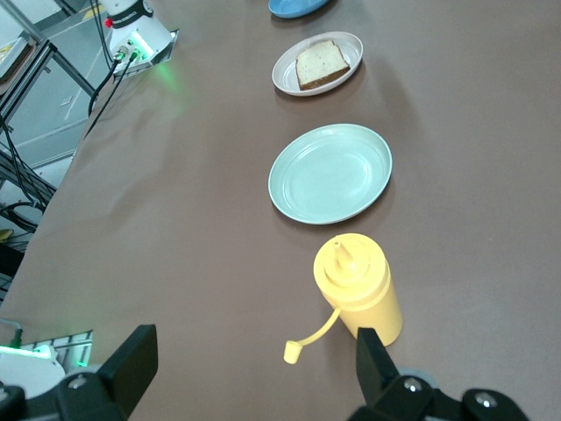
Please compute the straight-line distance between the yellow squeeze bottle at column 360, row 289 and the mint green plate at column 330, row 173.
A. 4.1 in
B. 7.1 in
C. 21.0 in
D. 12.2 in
D
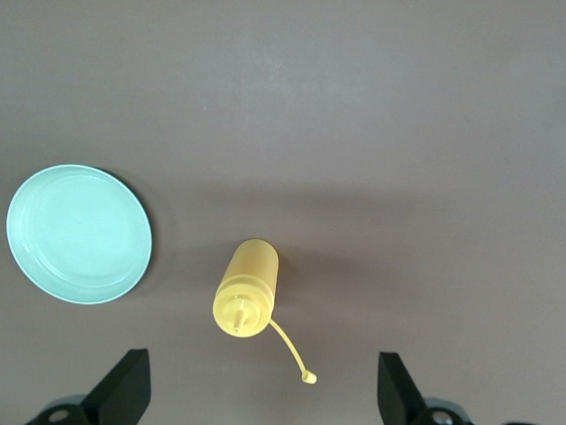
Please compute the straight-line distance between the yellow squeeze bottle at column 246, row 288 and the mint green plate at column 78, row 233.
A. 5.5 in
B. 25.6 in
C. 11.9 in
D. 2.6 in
C
